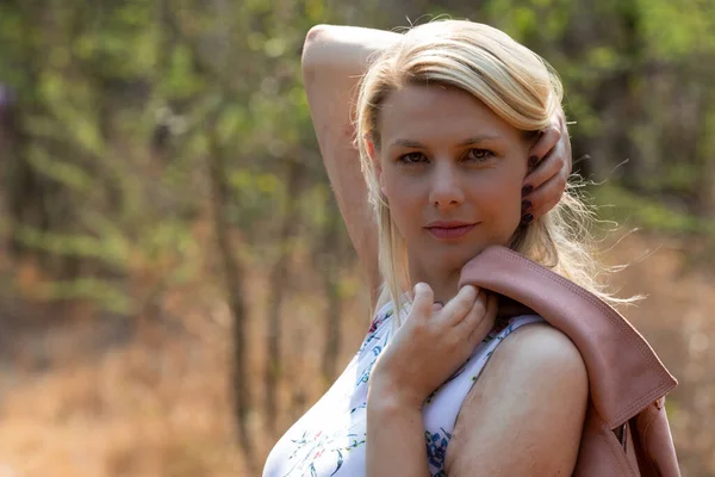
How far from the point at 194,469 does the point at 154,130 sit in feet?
6.36

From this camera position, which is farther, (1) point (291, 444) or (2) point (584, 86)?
(2) point (584, 86)

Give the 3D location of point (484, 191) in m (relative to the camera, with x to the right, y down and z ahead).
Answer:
(0.19, -0.07, 3.39)

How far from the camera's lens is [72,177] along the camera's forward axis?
608 inches

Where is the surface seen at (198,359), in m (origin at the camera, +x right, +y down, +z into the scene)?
(-1.00, 0.76, 14.33)

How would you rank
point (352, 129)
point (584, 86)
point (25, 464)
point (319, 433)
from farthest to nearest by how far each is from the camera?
1. point (25, 464)
2. point (584, 86)
3. point (352, 129)
4. point (319, 433)

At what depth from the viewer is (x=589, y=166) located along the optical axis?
11.1 metres

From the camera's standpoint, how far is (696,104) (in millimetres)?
12875

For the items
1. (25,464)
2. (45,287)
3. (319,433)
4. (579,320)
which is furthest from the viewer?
(45,287)

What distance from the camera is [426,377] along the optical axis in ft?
10.7

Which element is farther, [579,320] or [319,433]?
[319,433]

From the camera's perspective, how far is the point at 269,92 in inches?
360

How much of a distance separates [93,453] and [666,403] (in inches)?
149

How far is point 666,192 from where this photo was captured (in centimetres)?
1343

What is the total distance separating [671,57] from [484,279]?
7521 millimetres

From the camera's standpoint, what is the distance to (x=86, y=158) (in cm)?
1560

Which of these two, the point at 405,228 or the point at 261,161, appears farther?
the point at 261,161

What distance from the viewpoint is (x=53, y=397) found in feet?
47.9

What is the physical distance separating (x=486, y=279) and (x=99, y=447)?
9.72 metres

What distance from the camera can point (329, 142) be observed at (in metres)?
4.93

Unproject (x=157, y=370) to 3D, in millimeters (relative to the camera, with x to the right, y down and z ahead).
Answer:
(-1255, 828, 14305)

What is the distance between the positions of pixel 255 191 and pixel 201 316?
110 inches

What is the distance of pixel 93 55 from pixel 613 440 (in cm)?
1372
